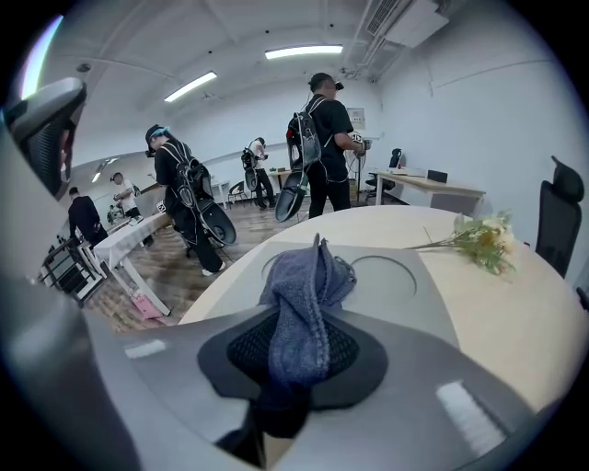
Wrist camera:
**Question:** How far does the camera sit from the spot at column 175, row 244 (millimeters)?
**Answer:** The depth is 2104 millimeters.

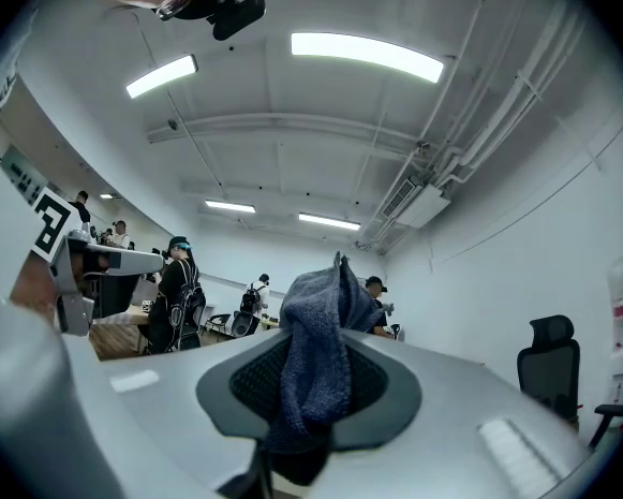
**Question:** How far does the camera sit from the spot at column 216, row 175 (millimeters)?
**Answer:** The depth is 3169 millimeters.

